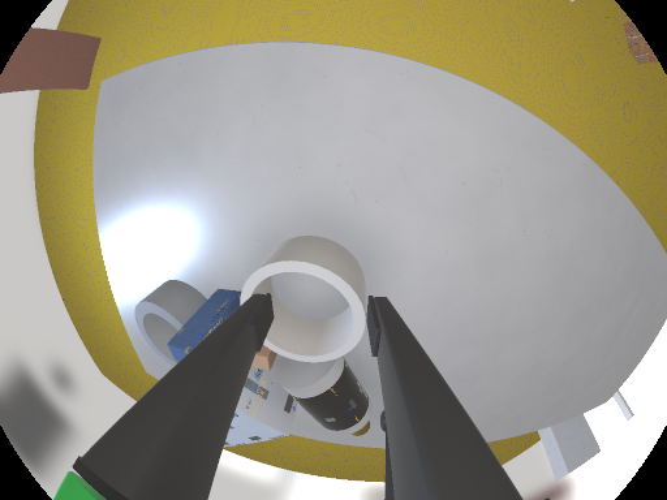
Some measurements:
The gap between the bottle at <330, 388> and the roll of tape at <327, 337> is 1.1 cm.
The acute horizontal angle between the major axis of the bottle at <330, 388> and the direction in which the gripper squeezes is 66°.
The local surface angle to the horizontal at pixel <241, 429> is 0°.
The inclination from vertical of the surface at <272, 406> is 0°.
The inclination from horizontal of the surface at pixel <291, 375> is 90°.
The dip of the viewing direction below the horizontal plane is 67°.
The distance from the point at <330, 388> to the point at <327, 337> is 4.5 cm.
